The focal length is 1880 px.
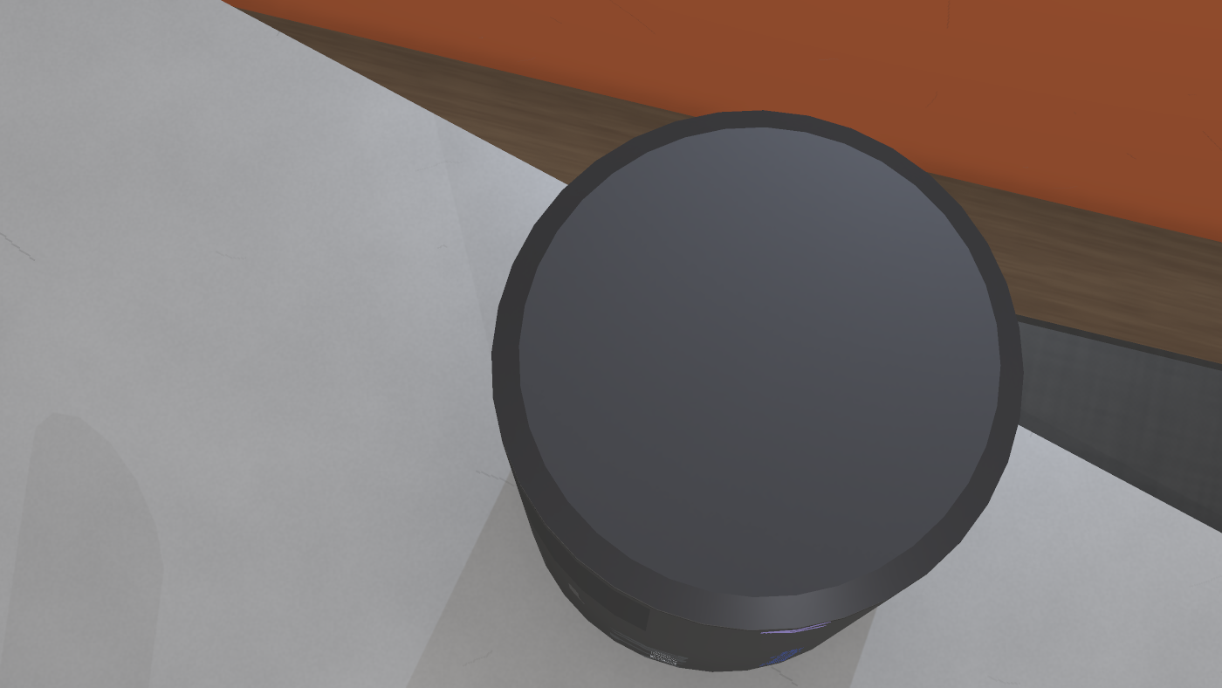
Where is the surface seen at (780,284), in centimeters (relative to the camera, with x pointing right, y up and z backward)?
(2.3, 0.8, -26.0)

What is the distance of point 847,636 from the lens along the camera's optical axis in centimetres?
35.8

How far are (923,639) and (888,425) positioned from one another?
0.11m

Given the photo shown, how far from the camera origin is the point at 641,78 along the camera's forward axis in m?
1.20

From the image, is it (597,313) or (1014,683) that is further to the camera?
(1014,683)

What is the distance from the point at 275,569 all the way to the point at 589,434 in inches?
4.97

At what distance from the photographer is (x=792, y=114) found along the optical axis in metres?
0.27

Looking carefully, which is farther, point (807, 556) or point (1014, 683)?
point (1014, 683)

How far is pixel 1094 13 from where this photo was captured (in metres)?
0.95

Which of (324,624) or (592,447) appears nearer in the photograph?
(592,447)

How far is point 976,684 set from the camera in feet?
1.17

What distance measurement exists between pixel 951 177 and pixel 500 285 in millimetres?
900

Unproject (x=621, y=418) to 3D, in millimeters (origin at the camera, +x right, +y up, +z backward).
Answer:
(1, -10, -255)

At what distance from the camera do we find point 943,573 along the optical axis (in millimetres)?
360

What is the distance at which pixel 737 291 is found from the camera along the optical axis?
0.851 ft

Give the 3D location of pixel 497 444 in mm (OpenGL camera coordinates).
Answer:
(-22, -20, -366)

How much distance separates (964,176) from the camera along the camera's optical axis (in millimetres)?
1226

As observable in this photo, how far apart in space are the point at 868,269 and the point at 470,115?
3.290 feet

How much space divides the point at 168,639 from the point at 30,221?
8.9 centimetres

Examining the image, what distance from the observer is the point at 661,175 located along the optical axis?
10.36 inches

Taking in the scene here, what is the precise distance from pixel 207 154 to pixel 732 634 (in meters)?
0.17
